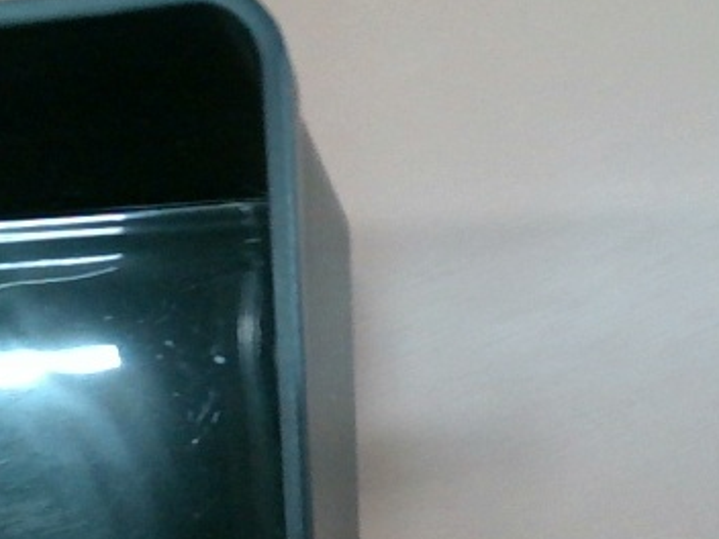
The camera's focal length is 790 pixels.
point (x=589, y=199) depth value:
29 cm.
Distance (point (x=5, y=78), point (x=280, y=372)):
7 cm.
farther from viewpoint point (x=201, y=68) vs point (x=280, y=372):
Point (x=201, y=68).
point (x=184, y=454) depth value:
22 cm.
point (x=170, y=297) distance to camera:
22 cm.
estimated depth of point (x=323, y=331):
14 cm.
